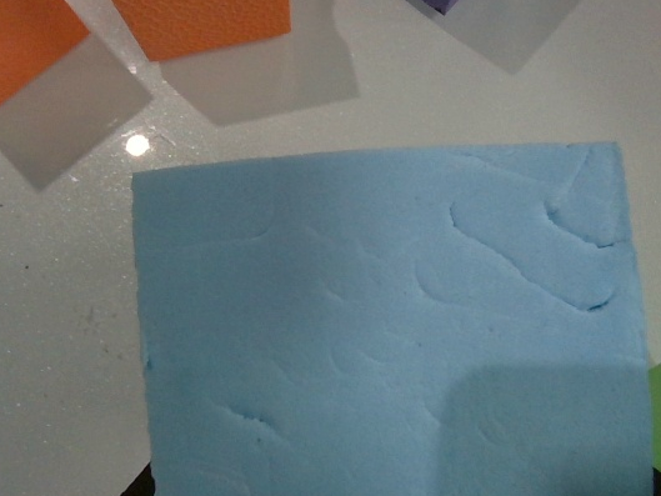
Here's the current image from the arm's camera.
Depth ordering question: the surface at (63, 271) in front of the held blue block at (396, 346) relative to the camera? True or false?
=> False.
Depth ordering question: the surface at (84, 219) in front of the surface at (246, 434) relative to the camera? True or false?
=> False.
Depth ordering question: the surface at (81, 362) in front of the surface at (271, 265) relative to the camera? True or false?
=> False.
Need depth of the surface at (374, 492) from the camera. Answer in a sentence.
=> The surface at (374, 492) appears at a camera distance of 2.4 inches.
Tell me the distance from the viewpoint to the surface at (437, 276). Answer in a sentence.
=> From where the picture was taken, the surface at (437, 276) is about 2.5 inches away.
